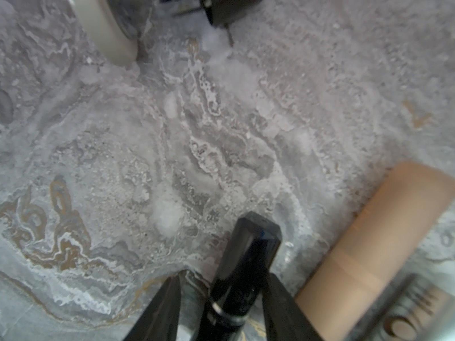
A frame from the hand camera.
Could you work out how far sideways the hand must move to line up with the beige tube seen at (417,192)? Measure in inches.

2.8in to the right

